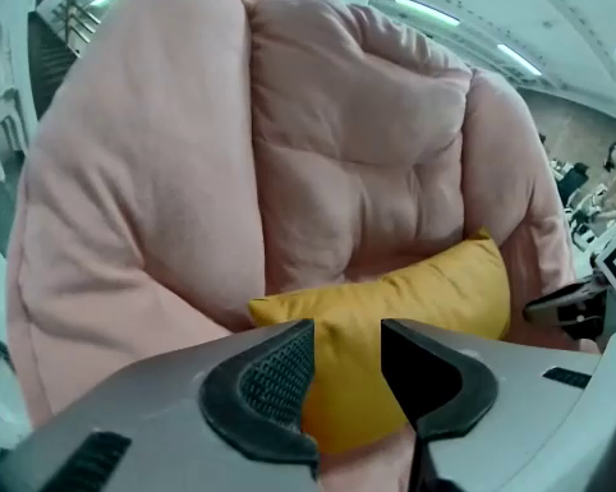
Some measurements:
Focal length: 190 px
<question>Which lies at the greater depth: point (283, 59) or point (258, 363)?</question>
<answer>point (283, 59)</answer>
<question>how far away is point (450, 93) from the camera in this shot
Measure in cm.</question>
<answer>17.9 centimetres</answer>
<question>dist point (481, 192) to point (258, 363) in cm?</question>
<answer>38.5 centimetres</answer>
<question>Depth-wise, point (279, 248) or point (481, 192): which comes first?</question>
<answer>point (279, 248)</answer>
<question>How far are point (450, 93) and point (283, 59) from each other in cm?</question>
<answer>23.8 centimetres</answer>
